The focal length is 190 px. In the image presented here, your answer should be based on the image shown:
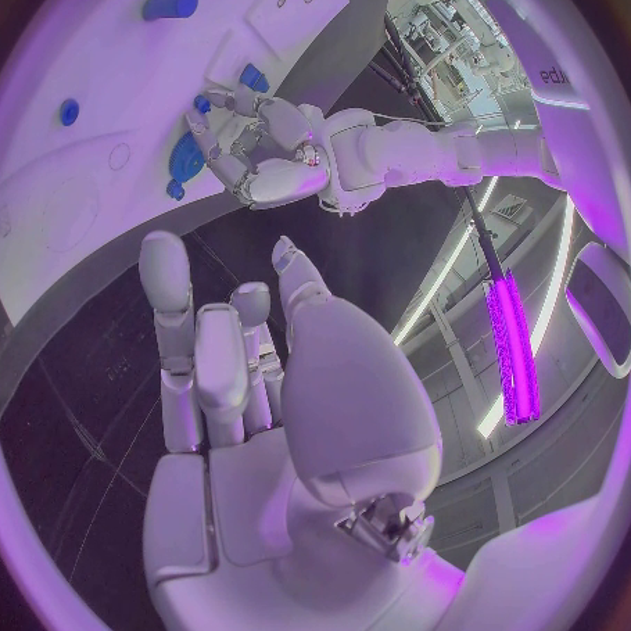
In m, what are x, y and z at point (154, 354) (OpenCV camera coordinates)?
(-0.601, 0.119, 0.539)

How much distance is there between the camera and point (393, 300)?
117.9 cm

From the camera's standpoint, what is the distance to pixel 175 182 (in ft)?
0.593

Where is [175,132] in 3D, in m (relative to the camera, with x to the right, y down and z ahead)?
(-0.154, -0.165, 0.134)

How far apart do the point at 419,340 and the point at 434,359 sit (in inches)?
16.08

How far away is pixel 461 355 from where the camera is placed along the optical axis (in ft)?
5.785

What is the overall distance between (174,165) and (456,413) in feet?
9.117

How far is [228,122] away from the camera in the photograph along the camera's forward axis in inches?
7.95

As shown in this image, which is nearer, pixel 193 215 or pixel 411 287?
pixel 193 215

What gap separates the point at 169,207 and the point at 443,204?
4.498 feet

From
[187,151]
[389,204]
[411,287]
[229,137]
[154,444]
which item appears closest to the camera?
[187,151]

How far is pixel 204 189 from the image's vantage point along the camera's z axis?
0.897 feet

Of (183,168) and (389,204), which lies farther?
(389,204)

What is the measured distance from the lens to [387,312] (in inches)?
47.55

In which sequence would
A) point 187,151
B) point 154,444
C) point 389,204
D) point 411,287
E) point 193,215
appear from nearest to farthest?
1. point 187,151
2. point 193,215
3. point 154,444
4. point 389,204
5. point 411,287

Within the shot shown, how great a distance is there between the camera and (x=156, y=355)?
1.779ft

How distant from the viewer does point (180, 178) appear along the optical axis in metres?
0.178

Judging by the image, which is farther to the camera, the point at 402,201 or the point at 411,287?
the point at 411,287

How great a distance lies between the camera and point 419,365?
2639 millimetres

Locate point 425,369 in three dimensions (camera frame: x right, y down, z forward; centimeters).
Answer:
(164.5, 64.7, 250.6)

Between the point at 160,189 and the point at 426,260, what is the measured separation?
1.335 metres

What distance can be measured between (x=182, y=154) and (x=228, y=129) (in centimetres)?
9.7

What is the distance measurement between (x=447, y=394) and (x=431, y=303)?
108.5 cm
